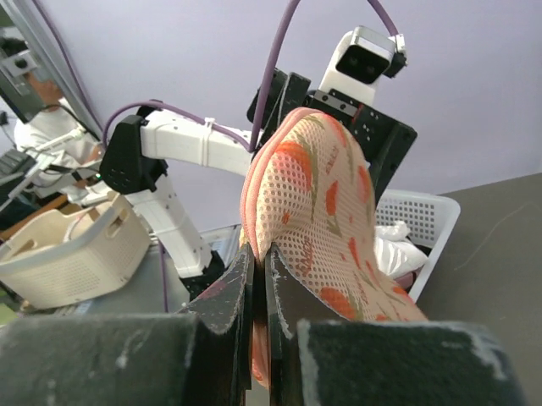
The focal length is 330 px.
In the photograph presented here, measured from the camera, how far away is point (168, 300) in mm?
816

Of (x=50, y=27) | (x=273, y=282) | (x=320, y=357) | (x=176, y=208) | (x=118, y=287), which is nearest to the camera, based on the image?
(x=320, y=357)

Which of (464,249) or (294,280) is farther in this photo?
(464,249)

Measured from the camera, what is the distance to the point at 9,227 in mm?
2305

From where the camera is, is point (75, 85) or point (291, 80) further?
point (75, 85)

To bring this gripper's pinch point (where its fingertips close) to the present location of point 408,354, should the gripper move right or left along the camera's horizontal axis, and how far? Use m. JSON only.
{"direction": "right", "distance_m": 0.017}

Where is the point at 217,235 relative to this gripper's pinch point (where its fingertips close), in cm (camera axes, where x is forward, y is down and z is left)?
(82.0, 6.7, 15.3)

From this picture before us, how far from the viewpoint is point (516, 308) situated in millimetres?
511

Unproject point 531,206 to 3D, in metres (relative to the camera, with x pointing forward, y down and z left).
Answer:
(0.659, 0.002, -0.524)

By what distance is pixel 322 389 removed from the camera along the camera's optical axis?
3.0 cm

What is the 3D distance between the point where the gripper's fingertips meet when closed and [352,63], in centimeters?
23.7

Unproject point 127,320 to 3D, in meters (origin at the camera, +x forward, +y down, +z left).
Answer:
(0.034, 0.012, 0.015)

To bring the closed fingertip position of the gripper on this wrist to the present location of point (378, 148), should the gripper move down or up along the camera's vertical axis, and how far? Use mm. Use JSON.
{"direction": "up", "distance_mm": 79}

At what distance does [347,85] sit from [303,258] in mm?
240

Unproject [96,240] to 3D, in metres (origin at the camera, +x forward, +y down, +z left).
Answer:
(0.832, 0.088, 0.439)

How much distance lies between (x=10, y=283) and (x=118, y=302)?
0.978 ft

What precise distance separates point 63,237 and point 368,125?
1095 millimetres

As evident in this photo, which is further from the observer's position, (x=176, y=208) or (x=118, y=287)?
(x=118, y=287)

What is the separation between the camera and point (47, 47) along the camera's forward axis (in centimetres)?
72.8

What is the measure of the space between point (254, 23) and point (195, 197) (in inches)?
18.90

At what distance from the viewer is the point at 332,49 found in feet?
2.244

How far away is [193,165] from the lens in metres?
0.887

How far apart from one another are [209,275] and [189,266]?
0.044 meters

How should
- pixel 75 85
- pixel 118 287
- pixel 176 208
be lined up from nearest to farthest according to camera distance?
pixel 176 208, pixel 75 85, pixel 118 287

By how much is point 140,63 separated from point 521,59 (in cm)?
80.0

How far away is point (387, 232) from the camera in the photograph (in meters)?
0.626

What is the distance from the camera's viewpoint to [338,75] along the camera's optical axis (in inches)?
12.85
